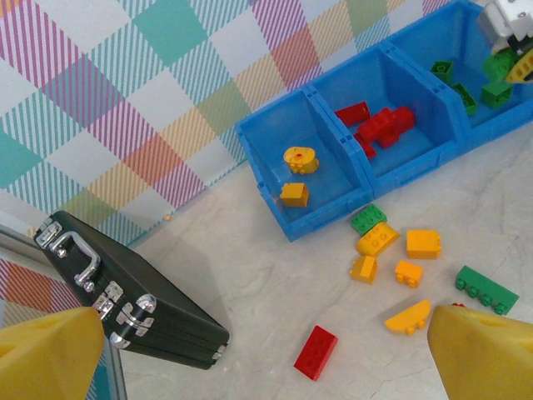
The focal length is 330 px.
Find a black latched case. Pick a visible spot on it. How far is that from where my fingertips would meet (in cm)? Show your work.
Where the fingertips would meet: pixel (264, 324), depth ≈ 9.3 cm
Black latched case: pixel (126, 292), depth ≈ 37.2 cm
Forward = object depth - fingertip depth = 37.2 - 9.3 = 27.9 cm
Right of the fingertips ≈ -15.6 cm
Down from the fingertips ≈ 6.9 cm
Distance = √(forward² + right² + down²) = √(27.9² + (-15.6)² + 6.9²) = 32.7 cm
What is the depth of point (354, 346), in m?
0.45
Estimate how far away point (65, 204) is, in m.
0.62
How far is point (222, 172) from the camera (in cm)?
74.2
